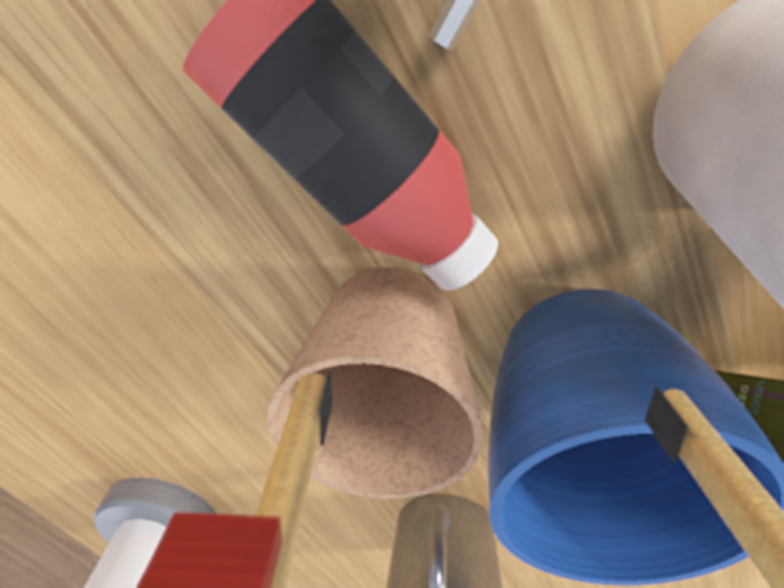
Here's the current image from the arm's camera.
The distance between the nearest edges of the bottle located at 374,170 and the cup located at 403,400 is 1 centimetre.
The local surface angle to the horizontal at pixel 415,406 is 82°.
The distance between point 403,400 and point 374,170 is 13 centimetres.
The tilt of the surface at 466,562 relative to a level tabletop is 86°.
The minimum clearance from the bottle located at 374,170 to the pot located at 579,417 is 4 centimetres.
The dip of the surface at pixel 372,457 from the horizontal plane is 83°.
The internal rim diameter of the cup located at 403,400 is 8 centimetres.
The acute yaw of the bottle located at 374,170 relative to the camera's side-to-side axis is 48°.
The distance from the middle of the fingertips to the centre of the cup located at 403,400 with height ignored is 7 centimetres.
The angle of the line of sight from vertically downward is 36°.
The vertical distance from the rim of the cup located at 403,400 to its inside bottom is 7 centimetres.
